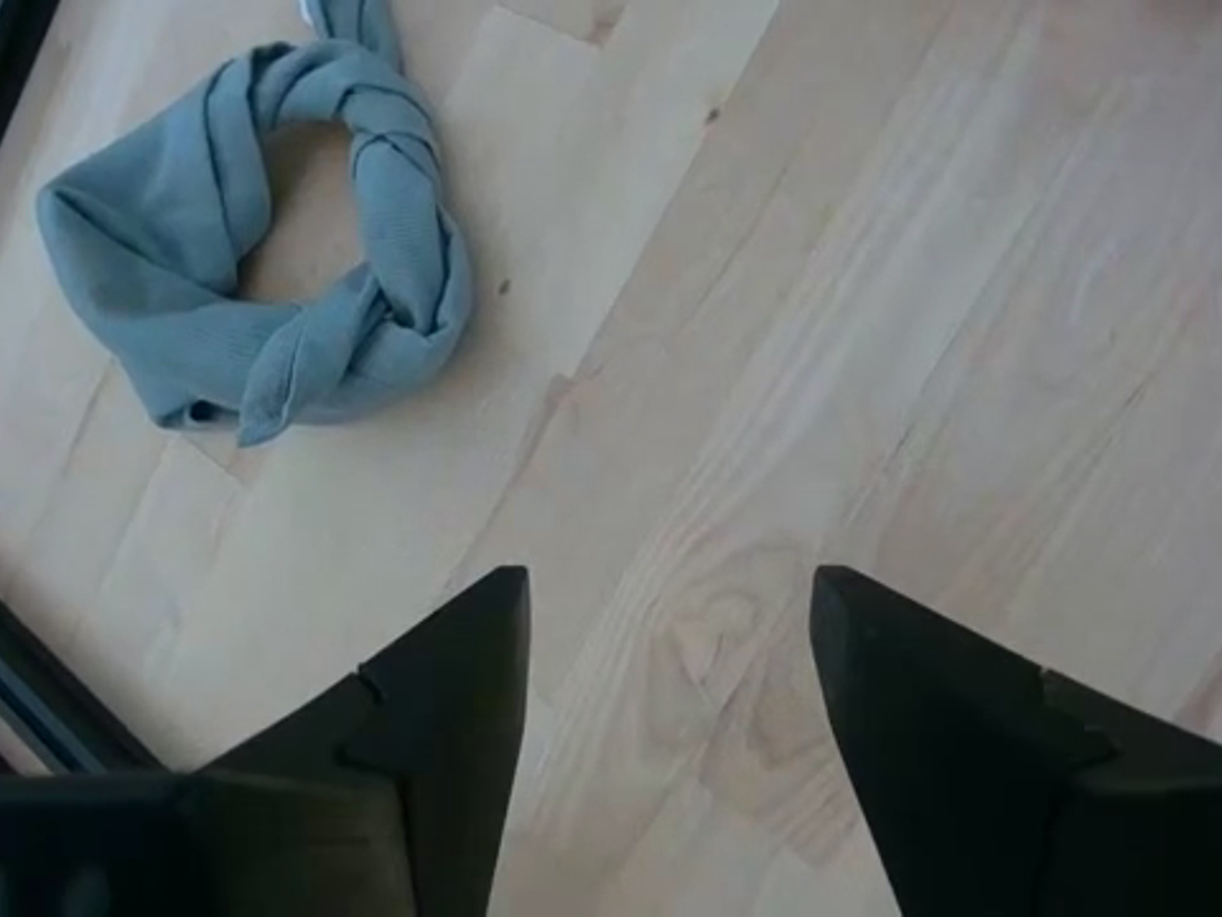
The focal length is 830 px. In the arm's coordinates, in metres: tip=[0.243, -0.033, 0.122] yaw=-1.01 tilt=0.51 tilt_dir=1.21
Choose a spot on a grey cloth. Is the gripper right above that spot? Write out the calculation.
Grey cloth: at (156, 212)
Going straight down, the gripper lands at: (789, 553)
Gap right in the picture ≈ -0.218 m
Gap up in the picture ≈ 0.119 m
Picture right, in the arm's axes = (cos(yaw), sin(yaw)) = (cos(-1.01), sin(-1.01)) = (0.532, -0.847)
Picture up, in the arm's axes = (-sin(yaw), cos(yaw)) = (0.847, 0.532)
Move = gap right × picture right + gap up × picture up = -0.218 × (0.532, -0.847) + 0.119 × (0.847, 0.532) = (-0.015, 0.248) m
Goal = tip + move = (0.243, -0.033) + (-0.015, 0.248) = (0.228, 0.215) m
Distance to move = √((-0.015)² + 0.248²) = 0.248 m
Lined up (within 0.02 m)? 0.248 ≥ 0.02, so no
